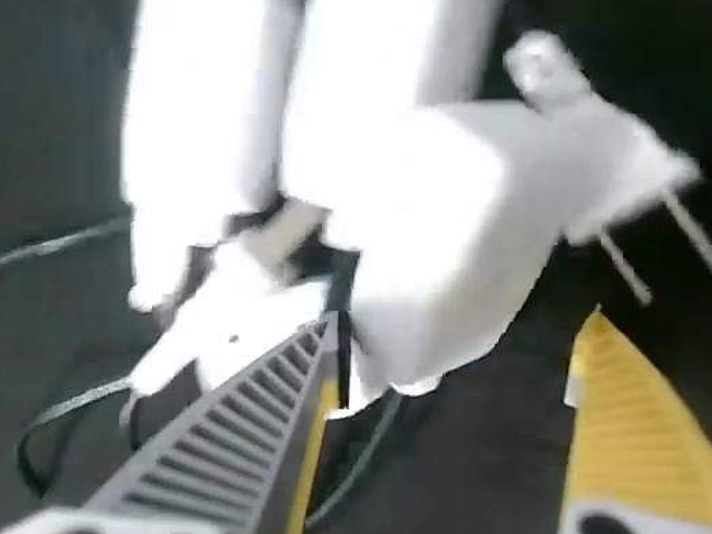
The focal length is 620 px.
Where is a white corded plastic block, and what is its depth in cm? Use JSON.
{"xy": [400, 11], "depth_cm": 11.9}
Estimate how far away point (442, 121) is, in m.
0.107
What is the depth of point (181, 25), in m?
0.140
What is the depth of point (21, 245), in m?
0.218
